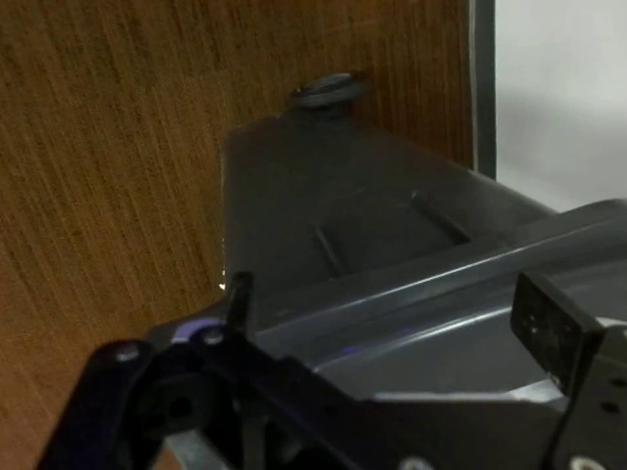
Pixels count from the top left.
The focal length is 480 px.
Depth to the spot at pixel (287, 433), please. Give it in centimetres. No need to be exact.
9 cm
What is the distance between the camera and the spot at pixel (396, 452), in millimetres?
72 mm
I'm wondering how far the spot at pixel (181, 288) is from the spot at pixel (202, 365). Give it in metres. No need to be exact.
1.46 m
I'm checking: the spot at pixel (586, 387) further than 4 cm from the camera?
yep
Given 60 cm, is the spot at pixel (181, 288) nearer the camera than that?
nope
